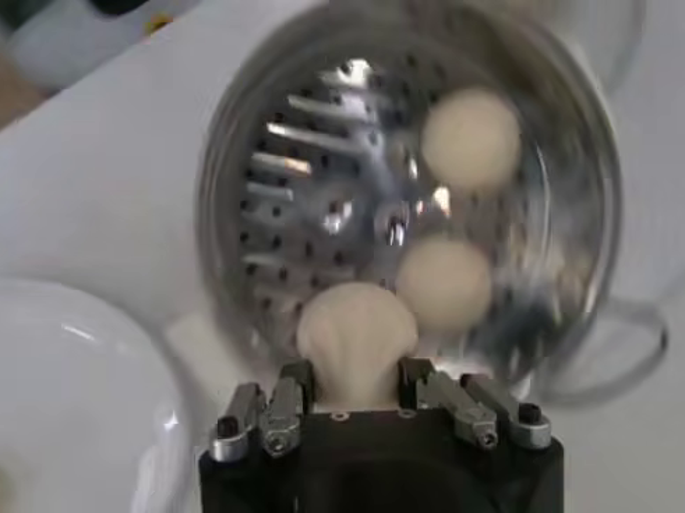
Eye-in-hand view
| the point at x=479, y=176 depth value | 35 centimetres |
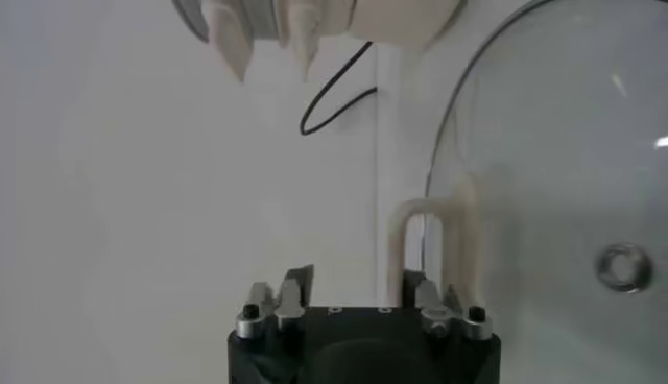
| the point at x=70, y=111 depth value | 55 centimetres |
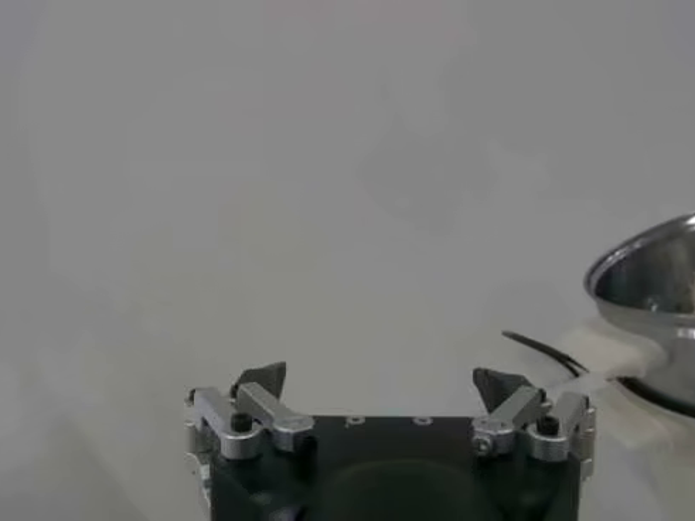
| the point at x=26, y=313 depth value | 63 centimetres |
